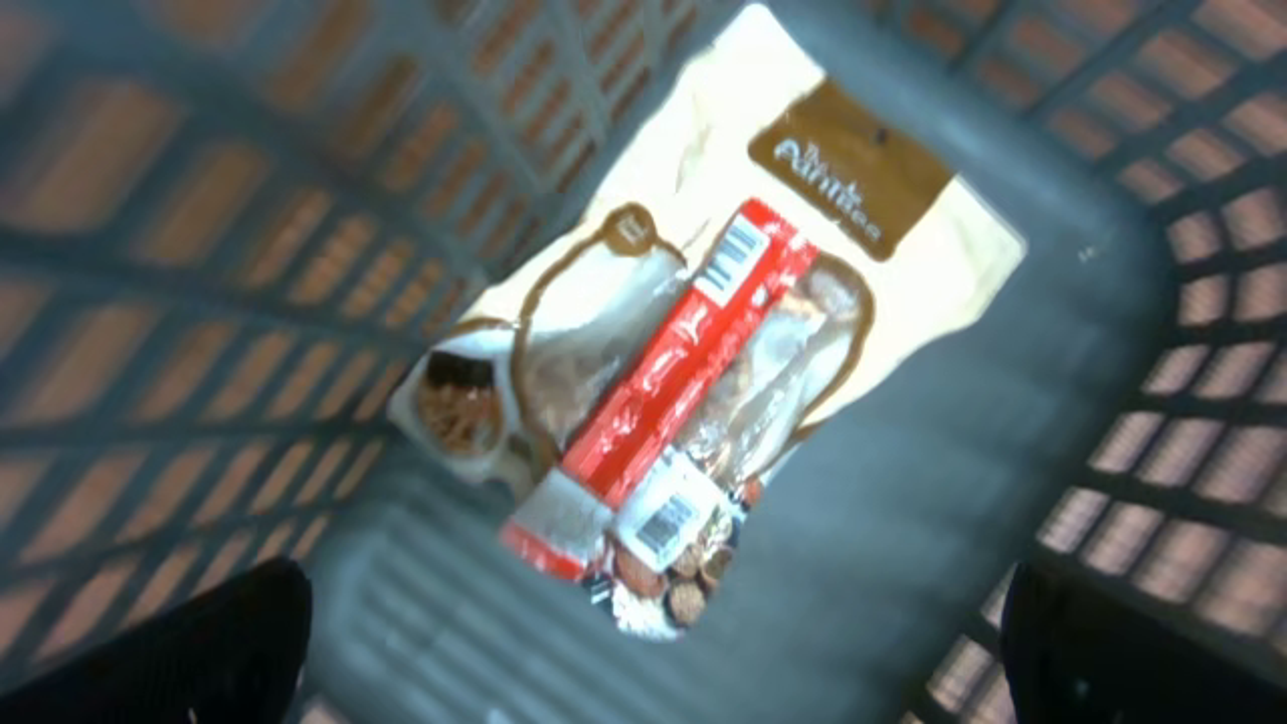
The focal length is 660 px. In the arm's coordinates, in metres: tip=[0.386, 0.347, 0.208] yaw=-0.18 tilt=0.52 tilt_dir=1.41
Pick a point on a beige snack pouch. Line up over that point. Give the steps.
Beige snack pouch: at (761, 137)
Going straight down, the gripper lands at: (646, 480)
Offset right in the image ≈ 0.046 m
Offset up in the image ≈ 0.135 m
Image right, in the arm's axes = (cos(yaw), sin(yaw)) = (cos(-0.18), sin(-0.18)) = (0.984, -0.179)
Image up, in the arm's axes = (-sin(yaw), cos(yaw)) = (0.179, 0.984)
Move = offset right × image right + offset up × image up = 0.046 × (0.984, -0.179) + 0.135 × (0.179, 0.984) = (0.069, 0.125) m
Target = tip + move = (0.386, 0.347) + (0.069, 0.125) = (0.455, 0.472) m
Distance to move = √(0.069² + 0.125²) = 0.143 m
Already lined up (within 0.02 m)? 0.143 ≥ 0.02, so no
